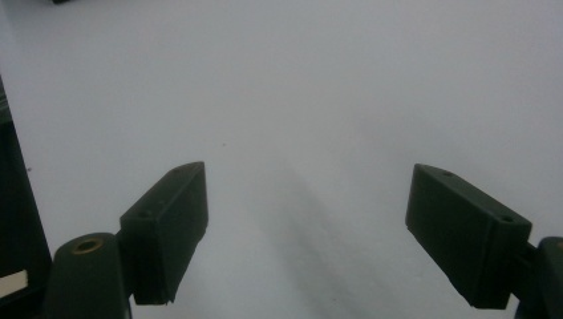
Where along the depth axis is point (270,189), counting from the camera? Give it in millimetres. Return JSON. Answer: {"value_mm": 191}
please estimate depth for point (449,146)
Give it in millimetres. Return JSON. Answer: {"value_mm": 201}
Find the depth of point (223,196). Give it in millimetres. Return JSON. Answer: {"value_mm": 189}
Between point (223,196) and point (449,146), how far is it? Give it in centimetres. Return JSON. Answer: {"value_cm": 15.9}
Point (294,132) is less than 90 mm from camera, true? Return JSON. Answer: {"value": false}
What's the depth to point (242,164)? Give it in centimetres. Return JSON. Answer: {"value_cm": 20.1}
